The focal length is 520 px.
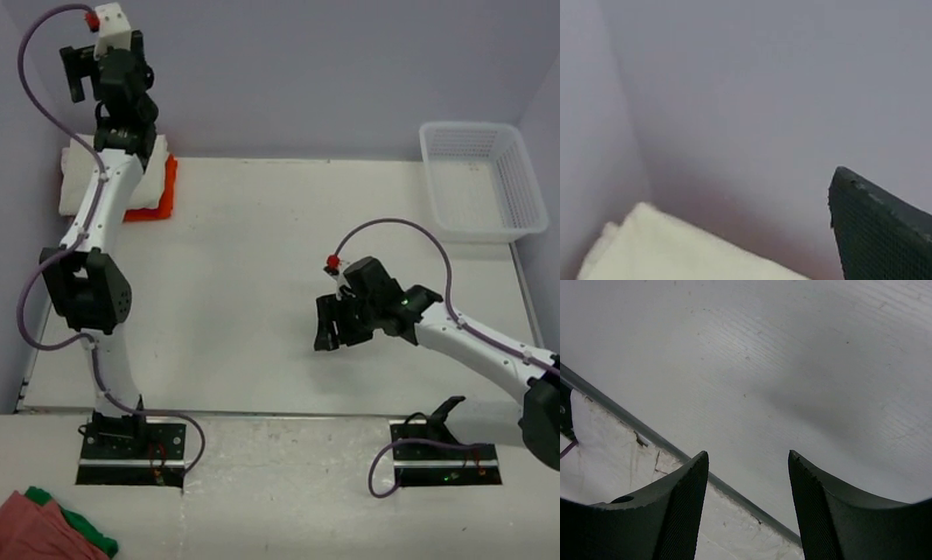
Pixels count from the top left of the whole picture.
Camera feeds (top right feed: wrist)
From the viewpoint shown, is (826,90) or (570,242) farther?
(570,242)

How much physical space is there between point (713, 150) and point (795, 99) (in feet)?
0.44

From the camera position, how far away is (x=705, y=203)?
56.9cm

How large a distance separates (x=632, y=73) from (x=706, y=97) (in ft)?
0.27

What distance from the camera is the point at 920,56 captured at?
305 millimetres

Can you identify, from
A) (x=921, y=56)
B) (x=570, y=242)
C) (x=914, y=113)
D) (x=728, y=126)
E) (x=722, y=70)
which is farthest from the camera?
(x=570, y=242)

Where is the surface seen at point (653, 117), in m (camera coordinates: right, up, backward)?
(-0.093, 0.023, -0.510)

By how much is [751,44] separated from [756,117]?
7.3 centimetres

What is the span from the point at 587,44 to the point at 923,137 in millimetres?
275

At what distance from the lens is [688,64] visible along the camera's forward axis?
1.393ft

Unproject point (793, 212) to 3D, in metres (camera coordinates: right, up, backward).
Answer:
(0.043, -0.067, -0.485)

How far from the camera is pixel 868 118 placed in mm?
358

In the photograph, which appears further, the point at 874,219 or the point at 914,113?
the point at 914,113

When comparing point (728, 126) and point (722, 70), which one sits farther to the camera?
point (728, 126)

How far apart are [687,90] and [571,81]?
0.10 meters

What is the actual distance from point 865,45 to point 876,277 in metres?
0.22

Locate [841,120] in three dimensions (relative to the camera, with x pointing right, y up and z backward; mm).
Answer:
(67, 14, -373)

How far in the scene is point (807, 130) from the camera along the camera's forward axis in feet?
1.32

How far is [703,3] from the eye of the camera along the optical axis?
14.50 inches

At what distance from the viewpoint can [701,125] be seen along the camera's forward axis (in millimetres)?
474

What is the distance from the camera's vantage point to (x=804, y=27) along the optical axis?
0.34 m

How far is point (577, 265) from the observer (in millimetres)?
528

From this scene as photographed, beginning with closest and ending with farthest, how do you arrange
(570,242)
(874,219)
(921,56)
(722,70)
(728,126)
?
(874,219) → (921,56) → (722,70) → (728,126) → (570,242)
